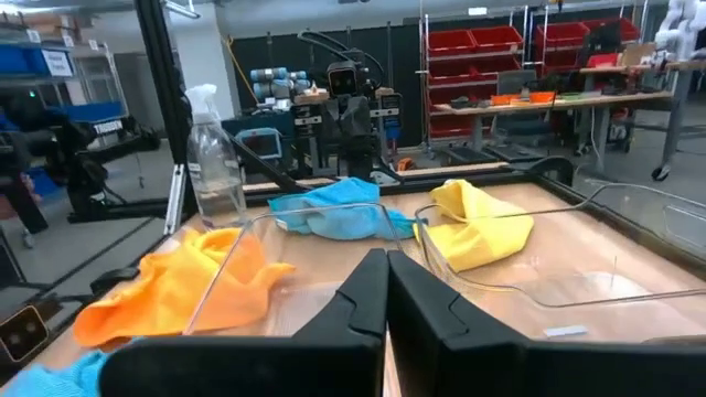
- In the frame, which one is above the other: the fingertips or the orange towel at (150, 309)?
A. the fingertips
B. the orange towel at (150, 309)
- A
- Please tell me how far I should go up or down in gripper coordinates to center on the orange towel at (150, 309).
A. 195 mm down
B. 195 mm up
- A
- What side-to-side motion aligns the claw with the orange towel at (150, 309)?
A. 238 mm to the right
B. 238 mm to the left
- B
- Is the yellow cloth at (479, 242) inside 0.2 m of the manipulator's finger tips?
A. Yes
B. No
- B
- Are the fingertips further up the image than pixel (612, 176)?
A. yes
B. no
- B
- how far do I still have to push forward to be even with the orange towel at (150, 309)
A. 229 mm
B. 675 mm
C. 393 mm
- A
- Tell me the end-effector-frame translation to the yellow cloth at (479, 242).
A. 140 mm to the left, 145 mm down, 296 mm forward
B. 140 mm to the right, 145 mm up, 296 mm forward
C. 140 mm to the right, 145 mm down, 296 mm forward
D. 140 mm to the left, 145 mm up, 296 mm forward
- C
